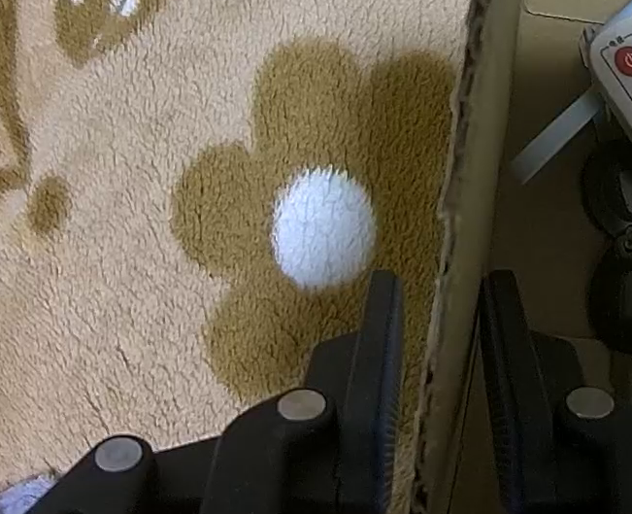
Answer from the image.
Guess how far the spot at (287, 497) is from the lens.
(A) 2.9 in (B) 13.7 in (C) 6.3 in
A

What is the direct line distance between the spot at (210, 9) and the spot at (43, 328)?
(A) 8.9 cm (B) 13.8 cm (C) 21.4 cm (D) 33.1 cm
B

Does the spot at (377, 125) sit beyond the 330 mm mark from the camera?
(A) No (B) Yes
A

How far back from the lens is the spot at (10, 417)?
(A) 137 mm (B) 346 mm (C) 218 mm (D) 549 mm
C

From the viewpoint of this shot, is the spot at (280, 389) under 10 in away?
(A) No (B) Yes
B

